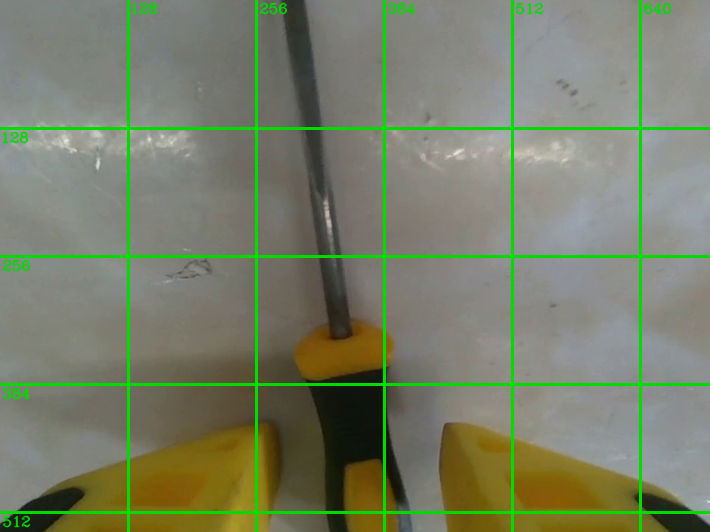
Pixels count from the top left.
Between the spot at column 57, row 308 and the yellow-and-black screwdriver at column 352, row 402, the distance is 5.3 cm.
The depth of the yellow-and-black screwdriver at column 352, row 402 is 8.0 cm.
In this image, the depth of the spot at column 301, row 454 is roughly 9.3 cm.
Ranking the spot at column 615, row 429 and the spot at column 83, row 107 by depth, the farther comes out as the spot at column 615, row 429.
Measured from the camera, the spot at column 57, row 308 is 7.9 cm away.
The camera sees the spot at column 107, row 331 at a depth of 8.1 cm.
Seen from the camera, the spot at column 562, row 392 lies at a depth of 9.9 cm.
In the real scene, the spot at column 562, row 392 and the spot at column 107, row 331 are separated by 9.1 cm, point to point.
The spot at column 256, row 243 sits 8.1 cm from the camera.
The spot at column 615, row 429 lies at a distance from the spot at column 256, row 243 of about 8.9 cm.
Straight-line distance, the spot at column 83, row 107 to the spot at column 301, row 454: 7.3 cm.
